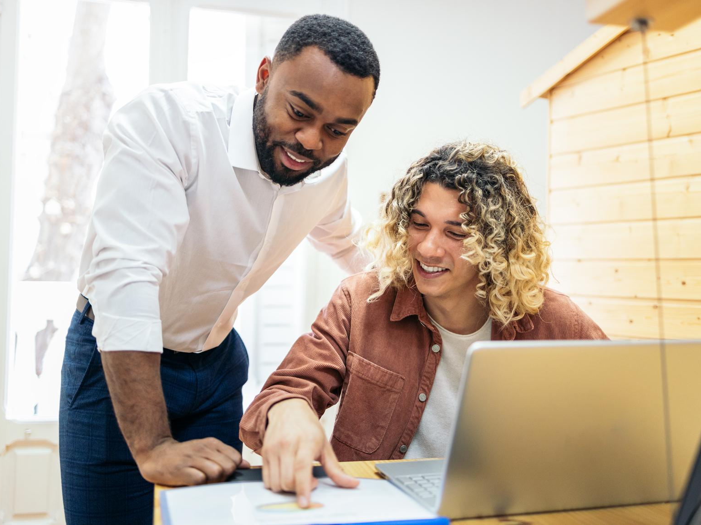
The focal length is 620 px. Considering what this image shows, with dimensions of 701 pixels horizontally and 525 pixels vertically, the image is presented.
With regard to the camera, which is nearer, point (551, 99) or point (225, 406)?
point (225, 406)

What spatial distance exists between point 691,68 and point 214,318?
167 centimetres

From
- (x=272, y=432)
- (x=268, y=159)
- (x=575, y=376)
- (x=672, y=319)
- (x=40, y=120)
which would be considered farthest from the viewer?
(x=40, y=120)

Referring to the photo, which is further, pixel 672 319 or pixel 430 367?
pixel 672 319

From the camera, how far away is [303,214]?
1484mm

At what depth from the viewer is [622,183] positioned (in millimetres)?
2203

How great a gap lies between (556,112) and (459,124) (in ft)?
1.77

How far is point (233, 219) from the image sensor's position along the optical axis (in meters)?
1.34

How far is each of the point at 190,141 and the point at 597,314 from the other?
1698 mm

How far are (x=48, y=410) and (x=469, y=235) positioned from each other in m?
1.98

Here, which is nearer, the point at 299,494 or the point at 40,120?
the point at 299,494

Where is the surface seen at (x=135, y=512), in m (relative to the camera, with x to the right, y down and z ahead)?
(-0.46, 0.54, 1.34)

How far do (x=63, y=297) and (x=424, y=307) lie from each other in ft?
5.55

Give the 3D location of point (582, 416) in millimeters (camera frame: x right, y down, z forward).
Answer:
(282, 187, 742)

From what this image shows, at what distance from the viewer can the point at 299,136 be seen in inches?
46.4

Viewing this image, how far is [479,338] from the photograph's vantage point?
141 centimetres

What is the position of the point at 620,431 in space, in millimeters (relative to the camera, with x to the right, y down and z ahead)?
(339, 212, 767)

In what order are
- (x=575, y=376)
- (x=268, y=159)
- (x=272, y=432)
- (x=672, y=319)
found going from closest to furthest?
1. (x=575, y=376)
2. (x=272, y=432)
3. (x=268, y=159)
4. (x=672, y=319)

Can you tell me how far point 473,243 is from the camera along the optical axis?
1337 mm

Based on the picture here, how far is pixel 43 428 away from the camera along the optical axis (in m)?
2.47

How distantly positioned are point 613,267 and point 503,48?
128cm

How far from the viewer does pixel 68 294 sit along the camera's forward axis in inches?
98.2

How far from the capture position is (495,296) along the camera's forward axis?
1377 mm
